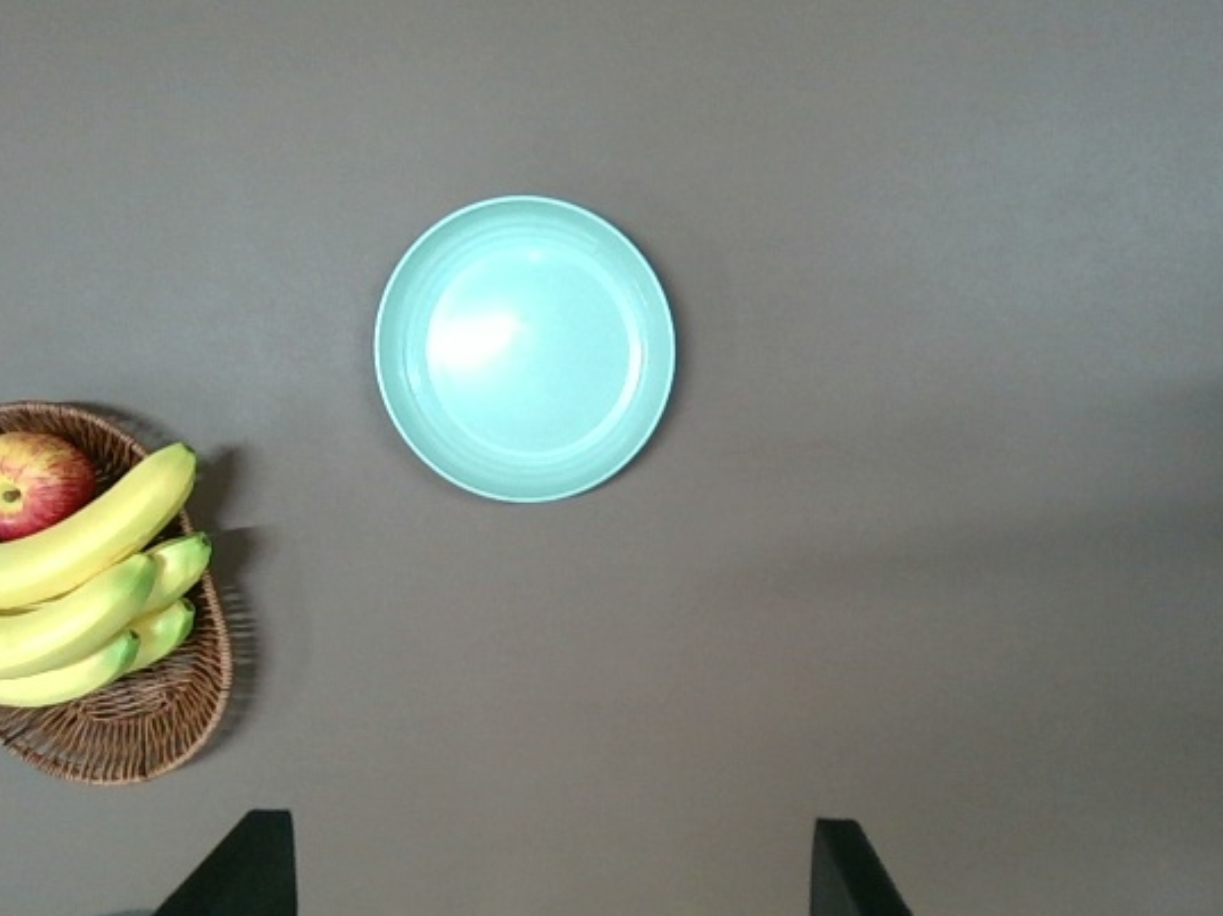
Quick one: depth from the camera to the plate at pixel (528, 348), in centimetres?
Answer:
59.7 centimetres
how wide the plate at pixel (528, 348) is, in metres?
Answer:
0.199 metres
